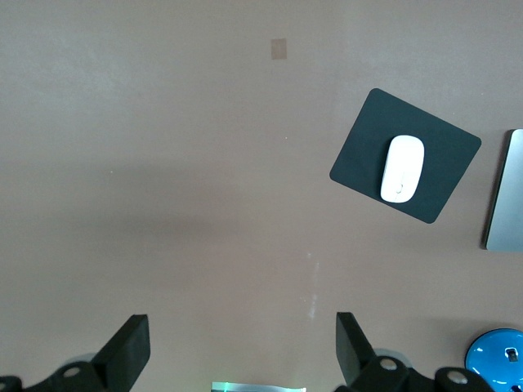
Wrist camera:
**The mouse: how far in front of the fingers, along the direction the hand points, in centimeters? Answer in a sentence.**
The mouse is 35.2 centimeters ahead.

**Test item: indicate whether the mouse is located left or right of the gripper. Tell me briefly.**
Right, as far as I can tell.

